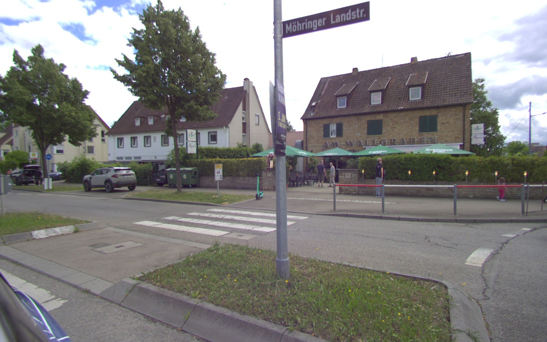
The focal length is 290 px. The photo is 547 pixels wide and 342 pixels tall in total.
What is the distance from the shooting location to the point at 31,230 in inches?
246

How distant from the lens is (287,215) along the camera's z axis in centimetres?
949

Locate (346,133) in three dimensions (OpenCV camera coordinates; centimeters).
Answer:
(733, -372, 2910)

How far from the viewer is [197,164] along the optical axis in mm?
21195

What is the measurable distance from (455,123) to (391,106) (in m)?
5.33

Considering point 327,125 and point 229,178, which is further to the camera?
point 327,125

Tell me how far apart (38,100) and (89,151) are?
33.9 m

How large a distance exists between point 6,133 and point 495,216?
258 ft

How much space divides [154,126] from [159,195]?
84.3ft

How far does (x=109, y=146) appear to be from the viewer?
41092mm

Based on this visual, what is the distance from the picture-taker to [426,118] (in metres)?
25.4

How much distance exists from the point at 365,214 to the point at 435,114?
20360mm

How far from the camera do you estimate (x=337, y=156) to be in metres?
26.7

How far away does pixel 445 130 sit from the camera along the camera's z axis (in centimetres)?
2466

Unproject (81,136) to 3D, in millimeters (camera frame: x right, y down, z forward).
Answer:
(-16108, -2814, 23830)

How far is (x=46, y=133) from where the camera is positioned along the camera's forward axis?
2320 centimetres

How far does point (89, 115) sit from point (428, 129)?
29531 mm

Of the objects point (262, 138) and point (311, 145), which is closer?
point (311, 145)

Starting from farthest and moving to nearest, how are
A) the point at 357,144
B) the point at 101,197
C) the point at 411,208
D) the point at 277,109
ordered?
the point at 357,144 → the point at 101,197 → the point at 411,208 → the point at 277,109

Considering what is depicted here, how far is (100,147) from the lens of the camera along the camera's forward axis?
159 feet

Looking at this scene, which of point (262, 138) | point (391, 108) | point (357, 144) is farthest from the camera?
point (262, 138)

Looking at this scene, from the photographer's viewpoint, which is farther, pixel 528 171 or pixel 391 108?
pixel 391 108

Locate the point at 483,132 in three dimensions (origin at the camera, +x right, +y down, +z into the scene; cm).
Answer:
(1770, -315, 2466)
